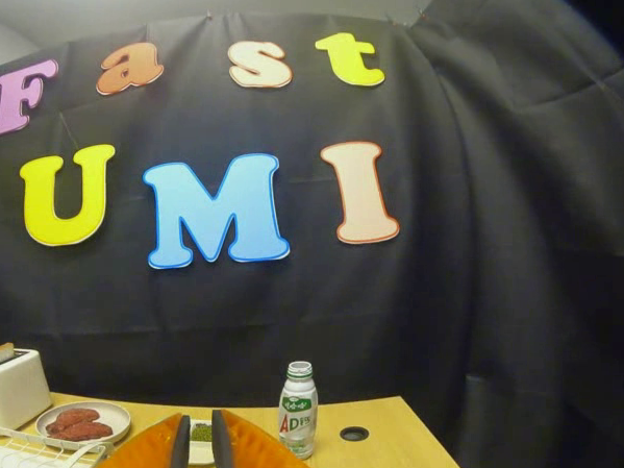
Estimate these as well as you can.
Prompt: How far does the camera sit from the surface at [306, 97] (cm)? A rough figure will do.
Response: 91 centimetres

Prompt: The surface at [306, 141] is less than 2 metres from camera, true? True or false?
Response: true

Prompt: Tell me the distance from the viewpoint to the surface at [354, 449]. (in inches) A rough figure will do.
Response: 19 inches

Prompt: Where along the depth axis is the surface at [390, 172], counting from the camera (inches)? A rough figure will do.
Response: 36 inches

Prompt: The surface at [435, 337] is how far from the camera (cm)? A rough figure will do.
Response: 85 centimetres

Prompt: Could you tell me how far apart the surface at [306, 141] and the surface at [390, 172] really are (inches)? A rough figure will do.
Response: 9 inches

